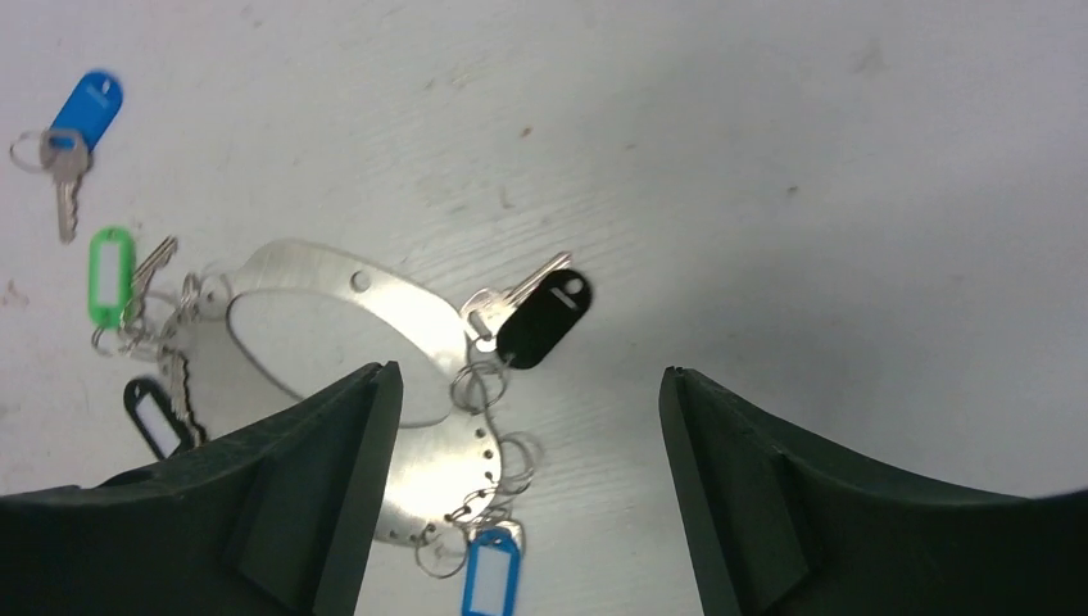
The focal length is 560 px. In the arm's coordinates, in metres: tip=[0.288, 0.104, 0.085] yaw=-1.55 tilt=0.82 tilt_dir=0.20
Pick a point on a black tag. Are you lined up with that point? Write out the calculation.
Black tag: at (553, 307)
Spot straight below the gripper: (568, 338)
Offset right in the image ~ -0.006 m
Offset up in the image ~ 0.013 m
Image right, in the arm's axes = (cos(yaw), sin(yaw)) = (cos(-1.55), sin(-1.55)) = (0.021, -1.000)
Image up, in the arm's axes = (-sin(yaw), cos(yaw)) = (1.000, 0.021)
Move = offset right * image right + offset up * image up = -0.006 * (0.021, -1.000) + 0.013 * (1.000, 0.021) = (0.013, 0.006) m
New position = tip + move = (0.288, 0.104) + (0.013, 0.006) = (0.301, 0.110) m
Length of the move = sqrt(0.013**2 + 0.006**2) = 0.014 m
Lined up (within 0.02 m)? 0.014 < 0.02, so yes
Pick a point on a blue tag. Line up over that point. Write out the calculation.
Blue tag: at (493, 548)
Spot straight below the gripper: (568, 338)
Offset right in the image ~ -0.031 m
Offset up in the image ~ -0.090 m
Image right, in the arm's axes = (cos(yaw), sin(yaw)) = (cos(-1.55), sin(-1.55)) = (0.021, -1.000)
Image up, in the arm's axes = (-sin(yaw), cos(yaw)) = (1.000, 0.021)
Move = offset right * image right + offset up * image up = -0.031 * (0.021, -1.000) + (-0.090) * (1.000, 0.021) = (-0.091, 0.029) m
New position = tip + move = (0.288, 0.104) + (-0.091, 0.029) = (0.197, 0.133) m
Length of the move = sqrt((-0.091)**2 + 0.029**2) = 0.096 m
Already lined up (within 0.02 m)? 0.096 >= 0.02, so no
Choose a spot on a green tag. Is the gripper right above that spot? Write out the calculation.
Green tag: at (110, 243)
Spot straight below the gripper: (568, 338)
Offset right in the image ~ -0.219 m
Offset up in the image ~ 0.042 m
Image right, in the arm's axes = (cos(yaw), sin(yaw)) = (cos(-1.55), sin(-1.55)) = (0.021, -1.000)
Image up, in the arm's axes = (-sin(yaw), cos(yaw)) = (1.000, 0.021)
Move = offset right * image right + offset up * image up = -0.219 * (0.021, -1.000) + 0.042 * (1.000, 0.021) = (0.037, 0.220) m
New position = tip + move = (0.288, 0.104) + (0.037, 0.220) = (0.325, 0.324) m
Length of the move = sqrt(0.037**2 + 0.220**2) = 0.223 m
Lined up (within 0.02 m)? 0.223 >= 0.02, so no
